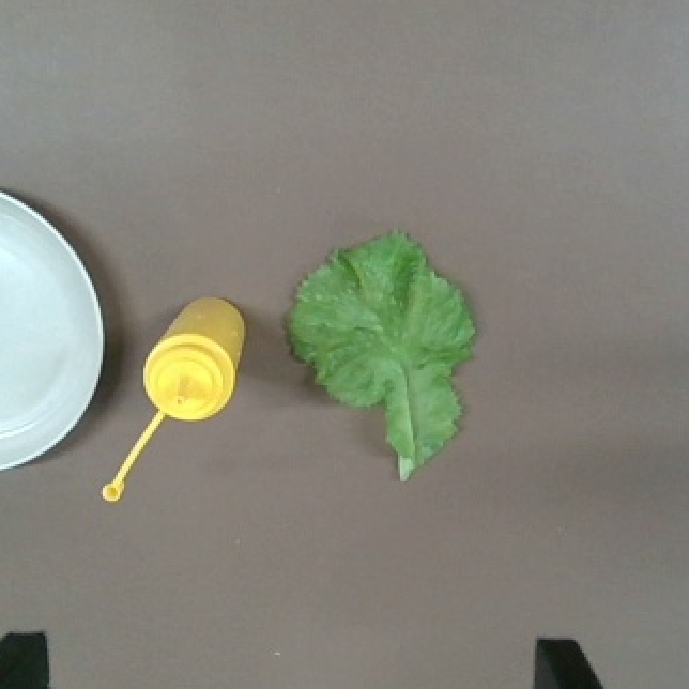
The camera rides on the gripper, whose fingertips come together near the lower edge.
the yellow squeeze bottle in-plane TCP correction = 0.070 meters to the left and 0.025 meters up
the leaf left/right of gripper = right
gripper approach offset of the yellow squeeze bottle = 0.272 meters
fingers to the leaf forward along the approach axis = 0.389 meters
